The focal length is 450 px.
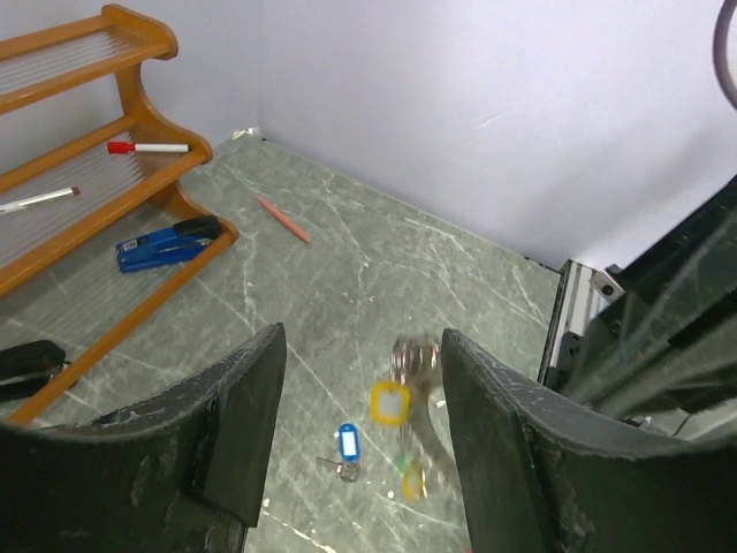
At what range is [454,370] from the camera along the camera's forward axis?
0.128 meters

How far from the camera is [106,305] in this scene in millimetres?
620

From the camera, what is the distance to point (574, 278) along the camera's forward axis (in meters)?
0.843

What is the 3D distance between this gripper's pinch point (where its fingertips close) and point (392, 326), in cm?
54.5

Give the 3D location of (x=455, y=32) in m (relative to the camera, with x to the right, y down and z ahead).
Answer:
(0.140, -0.392, 0.712)

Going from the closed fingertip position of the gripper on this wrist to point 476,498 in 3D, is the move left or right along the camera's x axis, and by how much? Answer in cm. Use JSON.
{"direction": "right", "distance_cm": 2.3}

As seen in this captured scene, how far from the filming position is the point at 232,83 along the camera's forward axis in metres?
0.864

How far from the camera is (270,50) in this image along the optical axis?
87.1cm

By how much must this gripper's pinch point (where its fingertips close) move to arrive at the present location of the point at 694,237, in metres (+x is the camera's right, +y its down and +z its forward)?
(0.139, -0.037, 0.042)

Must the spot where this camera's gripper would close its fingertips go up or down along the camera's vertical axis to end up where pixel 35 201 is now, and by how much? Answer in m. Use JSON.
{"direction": "up", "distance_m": 0.108}

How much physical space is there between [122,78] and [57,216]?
222 mm

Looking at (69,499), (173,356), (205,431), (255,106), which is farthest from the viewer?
(255,106)

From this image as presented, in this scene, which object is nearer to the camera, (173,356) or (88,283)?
(173,356)

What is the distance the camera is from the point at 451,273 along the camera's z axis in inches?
31.26

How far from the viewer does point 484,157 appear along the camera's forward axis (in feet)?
2.695

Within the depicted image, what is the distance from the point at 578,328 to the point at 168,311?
2.131 feet

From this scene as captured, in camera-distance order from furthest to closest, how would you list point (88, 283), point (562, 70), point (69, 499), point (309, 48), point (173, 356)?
point (309, 48), point (562, 70), point (88, 283), point (173, 356), point (69, 499)

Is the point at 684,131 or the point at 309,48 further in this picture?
the point at 309,48

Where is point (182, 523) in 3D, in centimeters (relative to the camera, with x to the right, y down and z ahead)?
(-3.0, 4.0, 7.3)

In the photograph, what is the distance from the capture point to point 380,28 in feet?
2.485

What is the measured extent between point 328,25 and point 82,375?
0.677 meters

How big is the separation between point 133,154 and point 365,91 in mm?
432

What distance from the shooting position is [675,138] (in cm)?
67.3

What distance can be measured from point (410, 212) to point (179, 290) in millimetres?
450

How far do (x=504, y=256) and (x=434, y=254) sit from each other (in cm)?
14.3

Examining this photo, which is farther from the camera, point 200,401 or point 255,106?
point 255,106

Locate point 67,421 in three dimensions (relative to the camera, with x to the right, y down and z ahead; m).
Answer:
(-0.344, 0.162, 0.511)
